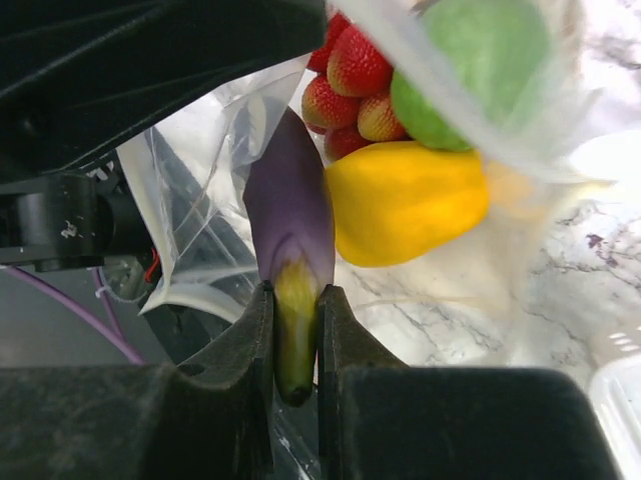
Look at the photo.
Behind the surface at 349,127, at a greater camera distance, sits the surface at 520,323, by 0.047m.
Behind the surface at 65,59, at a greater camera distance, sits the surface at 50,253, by 0.216m.
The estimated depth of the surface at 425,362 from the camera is 0.304m.
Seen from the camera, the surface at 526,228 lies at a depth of 0.269m.
